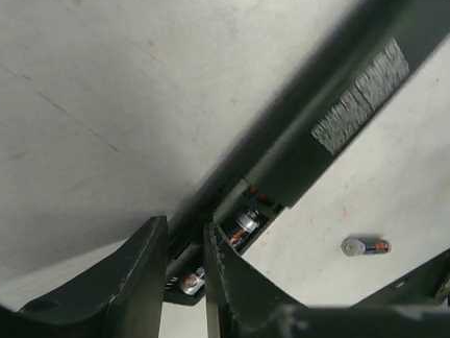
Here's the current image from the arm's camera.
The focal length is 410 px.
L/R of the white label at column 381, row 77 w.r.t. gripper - Right.
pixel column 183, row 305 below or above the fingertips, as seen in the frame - Below.
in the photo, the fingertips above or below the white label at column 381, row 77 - Below.
